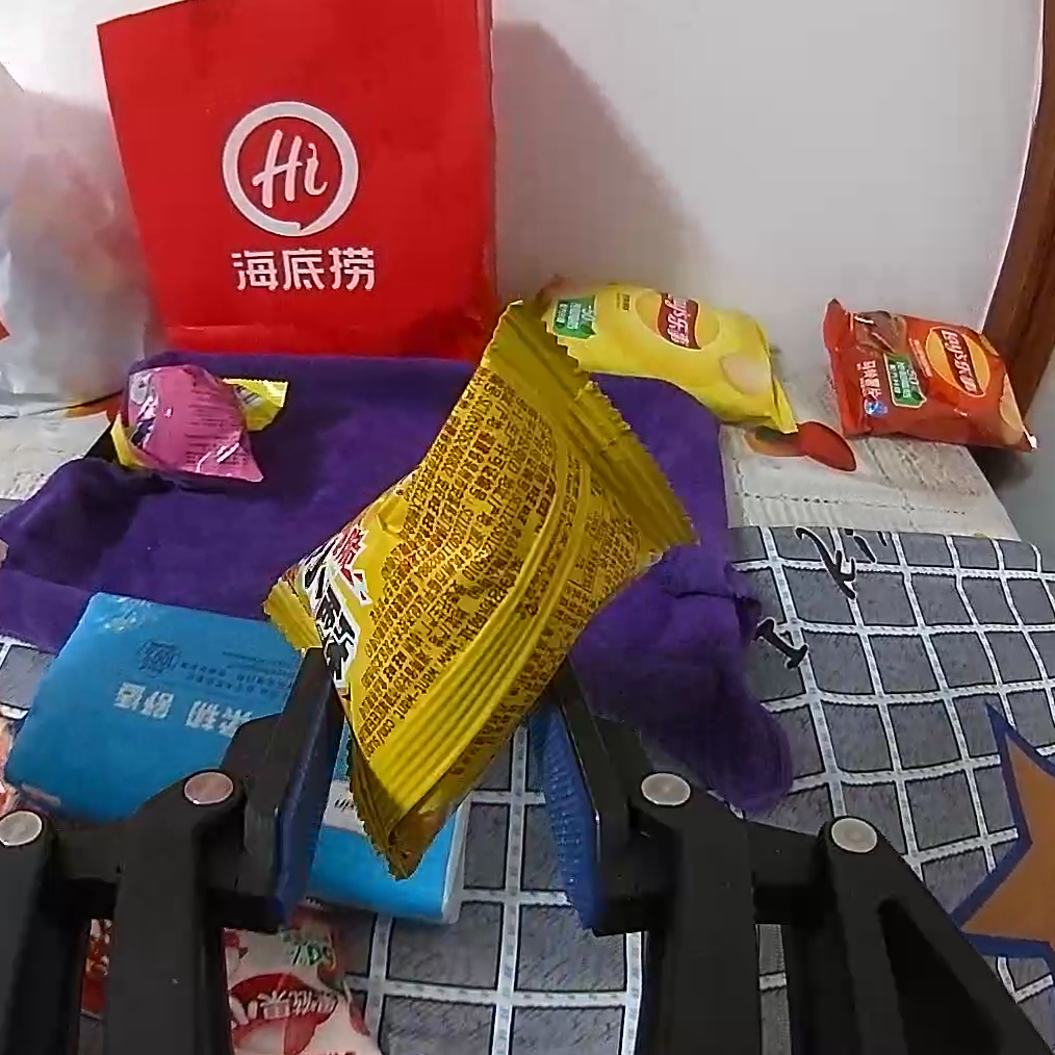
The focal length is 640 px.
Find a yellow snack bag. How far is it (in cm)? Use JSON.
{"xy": [487, 547], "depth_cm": 8.5}
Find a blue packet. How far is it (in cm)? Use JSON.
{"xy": [153, 714], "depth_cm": 18.3}
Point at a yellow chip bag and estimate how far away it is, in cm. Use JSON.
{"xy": [674, 350], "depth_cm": 38.3}
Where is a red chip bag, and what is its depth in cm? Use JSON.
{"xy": [919, 381], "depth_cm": 36.3}
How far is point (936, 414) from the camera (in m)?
0.358
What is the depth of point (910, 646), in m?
0.246
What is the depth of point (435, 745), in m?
0.089
